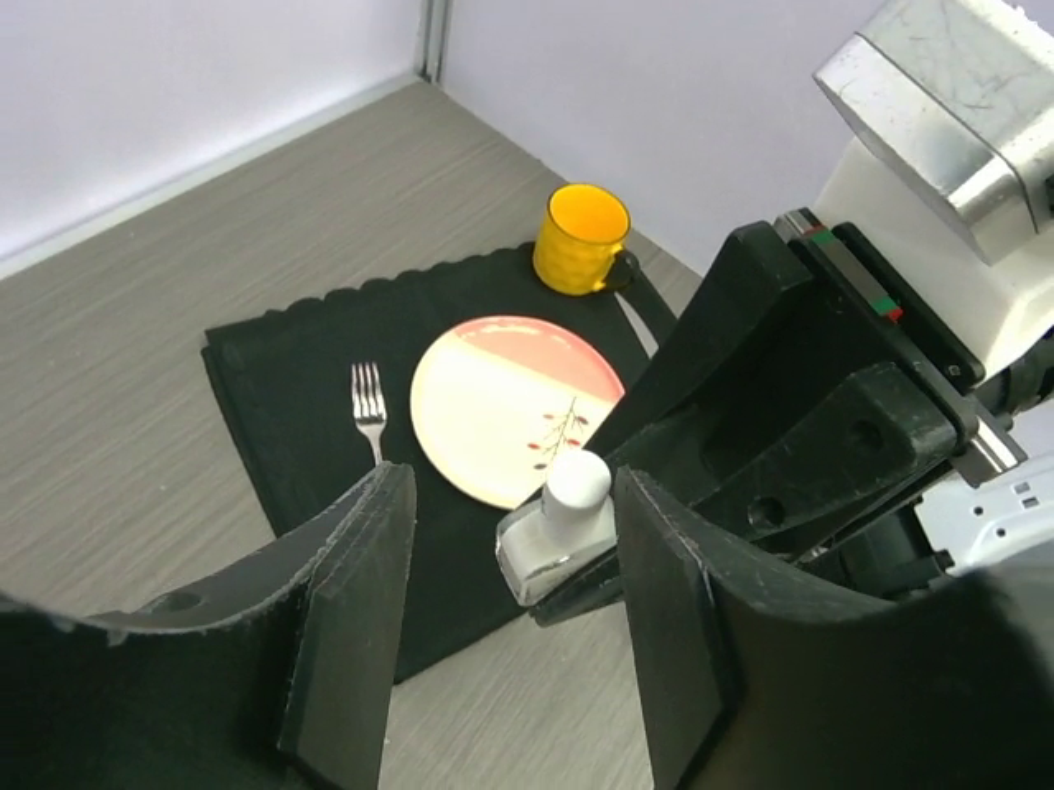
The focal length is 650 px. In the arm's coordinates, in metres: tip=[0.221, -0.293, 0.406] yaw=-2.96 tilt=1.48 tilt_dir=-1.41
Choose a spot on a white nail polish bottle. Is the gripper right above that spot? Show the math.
White nail polish bottle: pixel (562, 530)
Spot straight below the gripper: (413, 721)
Gap right in the image ≈ 0.016 m
Gap up in the image ≈ -0.003 m
Image right, in the arm's axes = (cos(yaw), sin(yaw)) = (cos(-2.96), sin(-2.96)) = (-0.984, -0.181)
Image up, in the arm's axes = (-sin(yaw), cos(yaw)) = (0.181, -0.984)
Move = gap right × image right + gap up × image up = 0.016 × (-0.984, -0.181) + (-0.003) × (0.181, -0.984) = (-0.016, 0.000) m
Target = tip + move = (0.221, -0.293) + (-0.016, 0.000) = (0.205, -0.293) m
Distance to move = √((-0.016)² + 0.000²) = 0.016 m
Lined up (within 0.02 m)? 0.016 < 0.02, so yes
